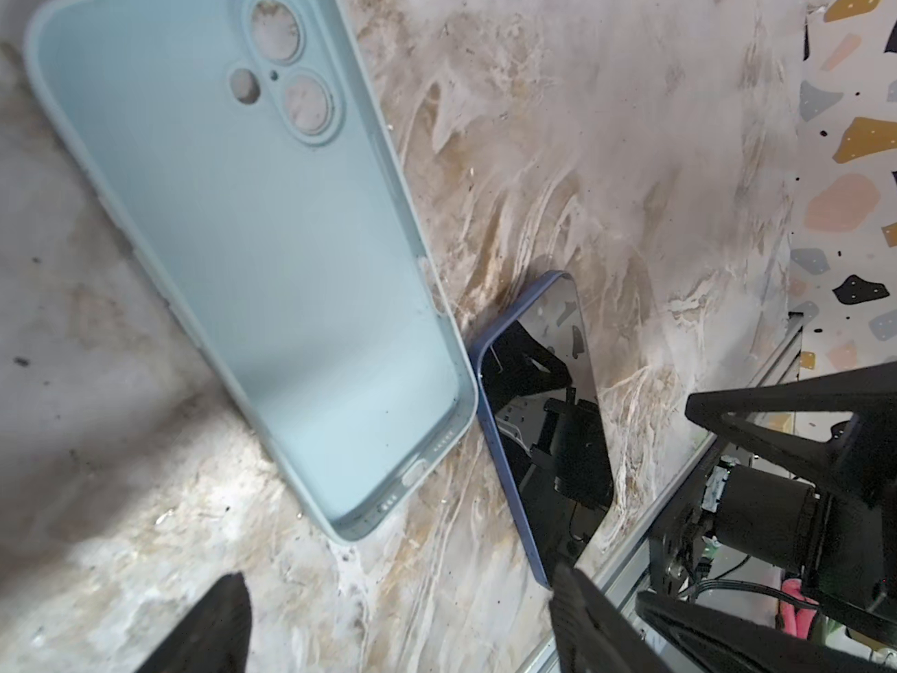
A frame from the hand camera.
Relative to the case at (x=245, y=174), is steering to the left a move toward or away from it?
toward
Going by the picture, should the case at (x=245, y=174) be shifted left or right to make it less off-centre?
right
